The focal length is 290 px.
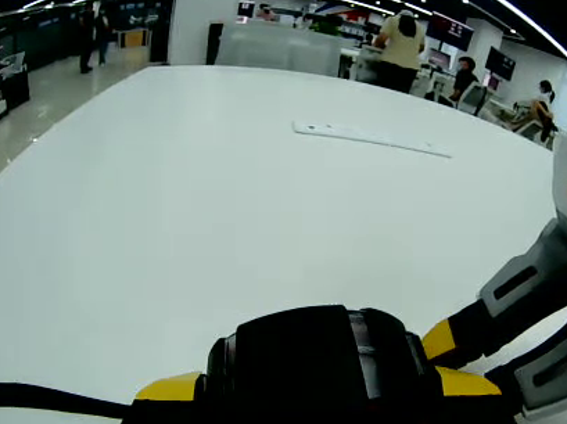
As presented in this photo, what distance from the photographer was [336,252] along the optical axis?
23.4 cm

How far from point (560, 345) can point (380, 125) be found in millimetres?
540

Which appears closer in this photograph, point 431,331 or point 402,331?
point 402,331

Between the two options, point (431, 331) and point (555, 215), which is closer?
point (431, 331)

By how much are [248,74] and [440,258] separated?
29.64 inches

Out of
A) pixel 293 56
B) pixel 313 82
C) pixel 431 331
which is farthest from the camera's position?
pixel 293 56

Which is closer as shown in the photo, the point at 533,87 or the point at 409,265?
the point at 409,265

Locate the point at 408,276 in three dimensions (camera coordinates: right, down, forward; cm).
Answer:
(10.0, 5.2, 22.0)

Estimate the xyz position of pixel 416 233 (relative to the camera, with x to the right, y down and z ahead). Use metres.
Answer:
(0.131, 0.020, 0.269)

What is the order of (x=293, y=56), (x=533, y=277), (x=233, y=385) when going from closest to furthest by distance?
(x=233, y=385)
(x=533, y=277)
(x=293, y=56)

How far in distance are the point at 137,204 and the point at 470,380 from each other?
278mm

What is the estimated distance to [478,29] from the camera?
16.058ft

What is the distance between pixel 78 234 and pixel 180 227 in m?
0.098

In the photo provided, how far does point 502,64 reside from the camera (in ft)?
10.131

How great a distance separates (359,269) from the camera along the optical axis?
22.2 centimetres

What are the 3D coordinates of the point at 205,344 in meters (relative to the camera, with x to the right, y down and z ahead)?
(-0.048, 0.076, 0.157)

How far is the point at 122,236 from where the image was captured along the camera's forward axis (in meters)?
0.219

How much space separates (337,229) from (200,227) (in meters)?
0.120

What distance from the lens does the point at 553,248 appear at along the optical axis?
3.99 inches

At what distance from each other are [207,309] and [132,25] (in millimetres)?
6511

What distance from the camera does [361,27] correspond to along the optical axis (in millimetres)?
5249

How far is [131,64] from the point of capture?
4.491 meters

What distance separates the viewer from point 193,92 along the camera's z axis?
0.577m
